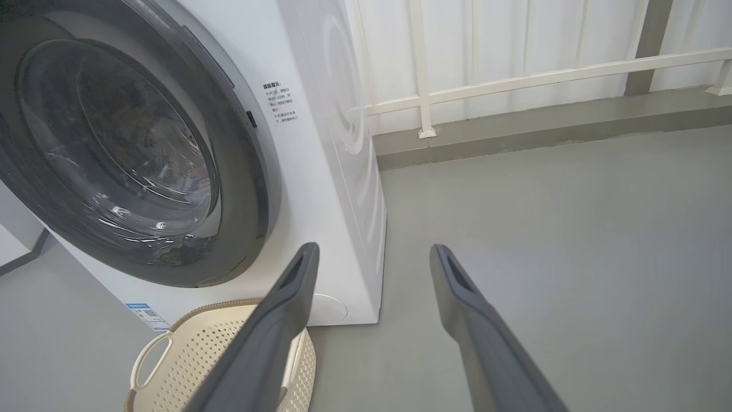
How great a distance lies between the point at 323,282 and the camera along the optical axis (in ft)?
1.681

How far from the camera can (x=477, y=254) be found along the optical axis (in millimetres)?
705

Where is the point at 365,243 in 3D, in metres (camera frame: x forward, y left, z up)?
(0.548, 0.000, -0.076)

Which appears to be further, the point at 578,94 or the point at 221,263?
the point at 578,94

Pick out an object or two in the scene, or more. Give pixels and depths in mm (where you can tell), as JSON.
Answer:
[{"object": "machine", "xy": [374, 247]}, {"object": "white railing", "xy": [514, 80], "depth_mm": 1056}]

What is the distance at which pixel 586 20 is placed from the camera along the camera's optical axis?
0.951 m

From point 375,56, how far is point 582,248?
3.042 feet

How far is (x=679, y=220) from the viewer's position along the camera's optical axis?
0.640 meters

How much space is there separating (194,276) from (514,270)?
0.653 m

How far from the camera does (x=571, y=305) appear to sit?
53.4 centimetres

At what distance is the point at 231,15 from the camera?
0.960 feet

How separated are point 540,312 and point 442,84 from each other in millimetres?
915

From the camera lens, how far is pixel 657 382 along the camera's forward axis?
39.3 cm

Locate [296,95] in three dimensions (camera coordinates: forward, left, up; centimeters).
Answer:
(33.3, 8.2, 13.0)

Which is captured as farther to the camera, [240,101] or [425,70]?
[425,70]

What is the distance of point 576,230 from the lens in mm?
696

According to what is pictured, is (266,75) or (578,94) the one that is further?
(578,94)

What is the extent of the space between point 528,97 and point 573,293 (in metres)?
0.952
